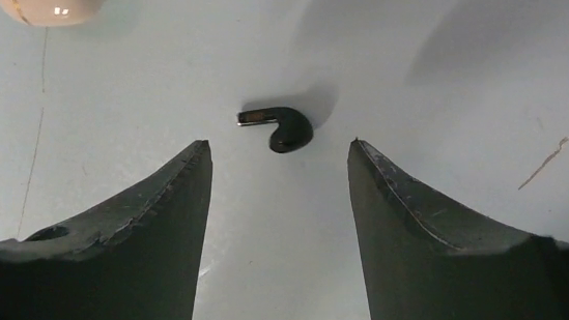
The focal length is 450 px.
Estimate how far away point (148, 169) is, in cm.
20.8
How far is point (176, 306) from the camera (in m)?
0.096
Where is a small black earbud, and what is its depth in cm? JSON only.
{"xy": [291, 137], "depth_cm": 17.2}
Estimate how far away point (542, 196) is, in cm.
16.5
